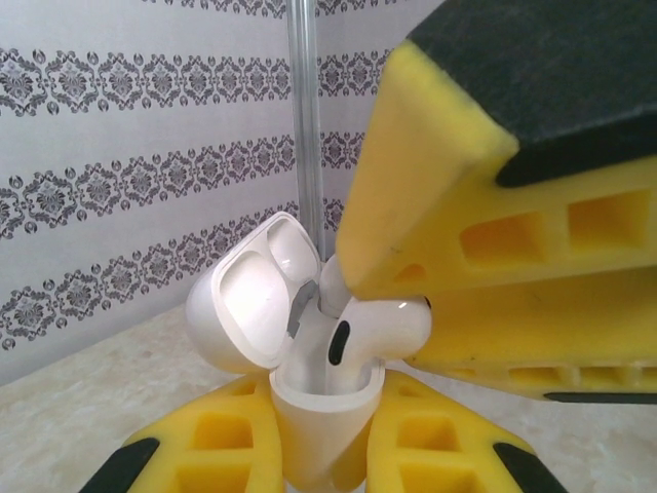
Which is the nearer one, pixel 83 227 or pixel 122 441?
pixel 122 441

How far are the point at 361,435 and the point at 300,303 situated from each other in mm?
32

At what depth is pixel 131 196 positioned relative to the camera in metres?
0.57

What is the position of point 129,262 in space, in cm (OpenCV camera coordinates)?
(-28.1, 1.8, 59.0)

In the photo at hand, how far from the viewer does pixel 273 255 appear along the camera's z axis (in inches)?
3.72

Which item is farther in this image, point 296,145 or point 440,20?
point 296,145

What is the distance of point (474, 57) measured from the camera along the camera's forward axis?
0.169 feet

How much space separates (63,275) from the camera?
524mm

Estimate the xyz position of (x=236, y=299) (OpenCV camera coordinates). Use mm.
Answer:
(-15, 9, 74)

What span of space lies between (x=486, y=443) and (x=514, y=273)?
0.089ft

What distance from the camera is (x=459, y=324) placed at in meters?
0.08

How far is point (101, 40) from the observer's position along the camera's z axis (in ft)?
1.66

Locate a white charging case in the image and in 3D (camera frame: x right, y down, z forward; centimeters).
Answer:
(323, 406), at (0.0, 2.6, 6.6)

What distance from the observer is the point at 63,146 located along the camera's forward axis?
0.50 meters

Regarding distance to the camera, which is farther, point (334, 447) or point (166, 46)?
point (166, 46)

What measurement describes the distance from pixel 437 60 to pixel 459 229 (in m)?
0.02

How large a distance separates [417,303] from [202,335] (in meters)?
0.04

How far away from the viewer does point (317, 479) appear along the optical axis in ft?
0.24
